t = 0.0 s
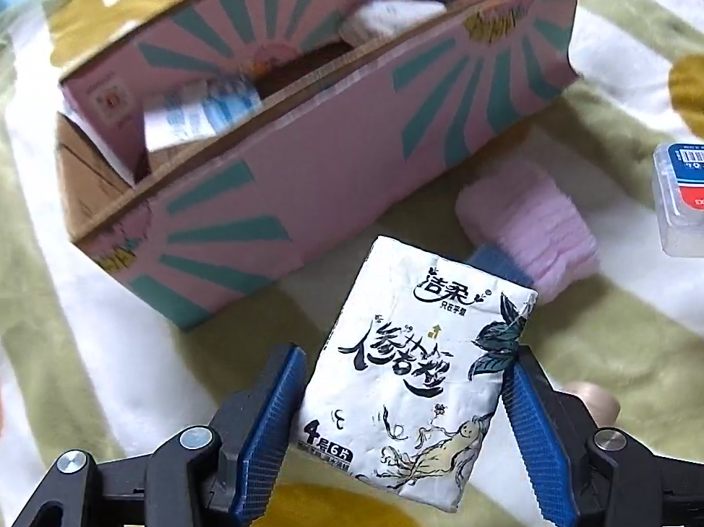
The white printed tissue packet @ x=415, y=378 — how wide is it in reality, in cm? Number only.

4.6

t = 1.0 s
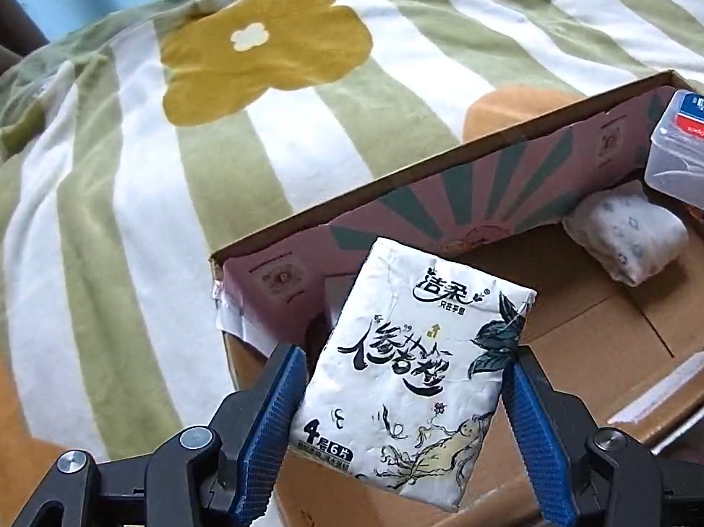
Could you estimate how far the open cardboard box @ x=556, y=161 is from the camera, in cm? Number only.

25.9

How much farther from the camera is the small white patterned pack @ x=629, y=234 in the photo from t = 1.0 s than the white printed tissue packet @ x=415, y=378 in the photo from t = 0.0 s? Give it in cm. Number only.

15.0

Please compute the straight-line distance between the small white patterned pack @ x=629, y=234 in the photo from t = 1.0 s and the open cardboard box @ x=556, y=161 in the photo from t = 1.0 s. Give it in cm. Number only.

6.5

